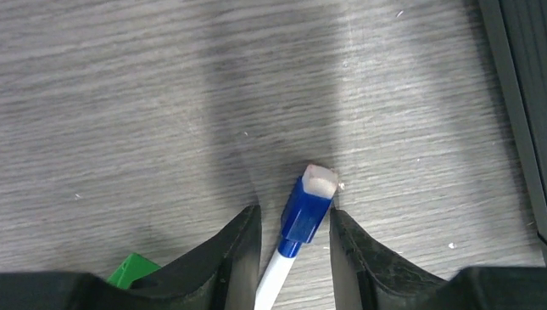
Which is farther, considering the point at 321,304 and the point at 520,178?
the point at 321,304

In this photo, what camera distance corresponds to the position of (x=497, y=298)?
0.102 feet

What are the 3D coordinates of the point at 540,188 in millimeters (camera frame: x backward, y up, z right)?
(-125, -12, 97)

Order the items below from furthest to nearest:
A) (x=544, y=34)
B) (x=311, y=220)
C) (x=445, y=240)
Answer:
(x=445, y=240) > (x=311, y=220) > (x=544, y=34)

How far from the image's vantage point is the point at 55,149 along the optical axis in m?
0.138

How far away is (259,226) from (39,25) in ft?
0.312

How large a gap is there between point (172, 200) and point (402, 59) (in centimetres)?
10.2

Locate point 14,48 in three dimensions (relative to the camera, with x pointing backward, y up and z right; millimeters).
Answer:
(-122, 33, -81)

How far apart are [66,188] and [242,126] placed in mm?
73

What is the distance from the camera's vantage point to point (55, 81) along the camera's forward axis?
12.7cm

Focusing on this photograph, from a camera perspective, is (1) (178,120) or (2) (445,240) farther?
(2) (445,240)

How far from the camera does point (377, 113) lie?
0.436ft

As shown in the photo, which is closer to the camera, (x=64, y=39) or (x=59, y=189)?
(x=64, y=39)

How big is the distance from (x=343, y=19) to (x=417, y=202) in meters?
0.082

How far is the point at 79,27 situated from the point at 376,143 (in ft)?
0.353

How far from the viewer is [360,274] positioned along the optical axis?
0.074 m

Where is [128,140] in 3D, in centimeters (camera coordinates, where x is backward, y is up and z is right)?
(-13.7, 0.5, -5.2)

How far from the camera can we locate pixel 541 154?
0.373 ft

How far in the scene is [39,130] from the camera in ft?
0.442

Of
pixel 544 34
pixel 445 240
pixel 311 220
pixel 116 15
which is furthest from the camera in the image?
pixel 445 240

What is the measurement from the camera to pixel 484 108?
0.132m

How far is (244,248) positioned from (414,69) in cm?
8.4

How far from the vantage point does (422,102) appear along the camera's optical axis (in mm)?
131
